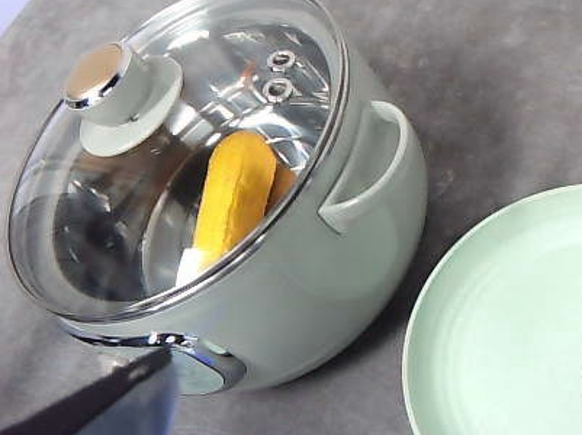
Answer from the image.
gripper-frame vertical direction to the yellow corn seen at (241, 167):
down
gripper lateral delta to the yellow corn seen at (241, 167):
left 9.3 cm
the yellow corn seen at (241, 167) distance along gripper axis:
30.4 cm
